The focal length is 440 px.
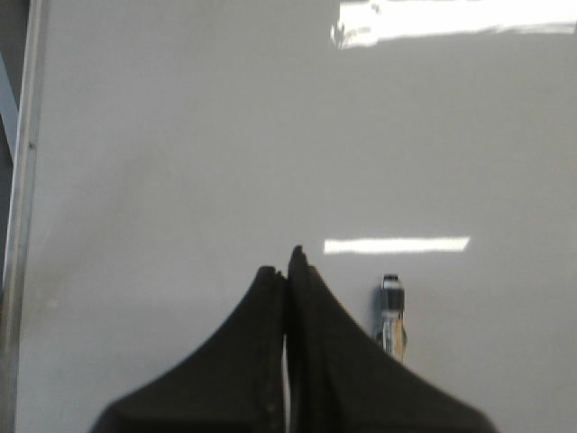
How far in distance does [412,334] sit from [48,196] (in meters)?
0.390

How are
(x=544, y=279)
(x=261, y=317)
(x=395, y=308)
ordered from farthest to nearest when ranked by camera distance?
(x=544, y=279) → (x=395, y=308) → (x=261, y=317)

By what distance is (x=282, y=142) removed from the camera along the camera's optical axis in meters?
0.464

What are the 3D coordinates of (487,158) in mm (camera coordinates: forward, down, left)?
(458, -39, -204)

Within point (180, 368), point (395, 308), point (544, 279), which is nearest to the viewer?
point (180, 368)

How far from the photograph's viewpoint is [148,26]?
48.9cm

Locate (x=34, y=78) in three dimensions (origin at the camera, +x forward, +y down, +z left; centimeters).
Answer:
(47.8, -12.6, 27.3)

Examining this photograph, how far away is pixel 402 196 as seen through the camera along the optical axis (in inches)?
17.80

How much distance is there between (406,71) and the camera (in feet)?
1.564

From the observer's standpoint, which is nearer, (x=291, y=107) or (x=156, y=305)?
(x=156, y=305)

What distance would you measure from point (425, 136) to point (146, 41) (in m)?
0.318

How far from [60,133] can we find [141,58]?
0.382 feet

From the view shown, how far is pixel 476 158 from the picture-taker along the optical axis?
45.8 centimetres

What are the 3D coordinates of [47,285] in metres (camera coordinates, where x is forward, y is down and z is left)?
(0.440, 0.088, 0.239)

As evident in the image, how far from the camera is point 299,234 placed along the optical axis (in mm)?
446

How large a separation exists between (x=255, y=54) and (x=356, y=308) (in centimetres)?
28.8

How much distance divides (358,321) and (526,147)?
249 mm

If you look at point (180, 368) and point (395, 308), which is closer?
point (180, 368)

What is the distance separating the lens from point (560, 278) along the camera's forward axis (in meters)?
0.435

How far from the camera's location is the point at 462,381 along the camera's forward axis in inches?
16.55

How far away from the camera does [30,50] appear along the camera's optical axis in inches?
19.03

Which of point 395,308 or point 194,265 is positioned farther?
point 194,265

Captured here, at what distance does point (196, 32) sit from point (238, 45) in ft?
0.162
